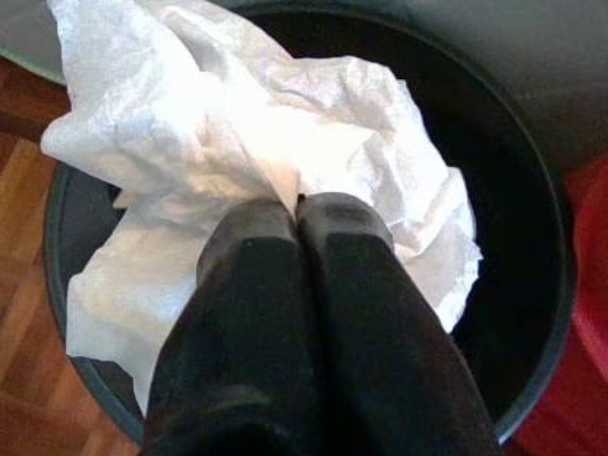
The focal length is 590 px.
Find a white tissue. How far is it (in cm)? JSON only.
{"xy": [195, 113], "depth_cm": 10.1}
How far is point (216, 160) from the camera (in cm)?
10.2
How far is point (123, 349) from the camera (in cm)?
11.2
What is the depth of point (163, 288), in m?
0.109
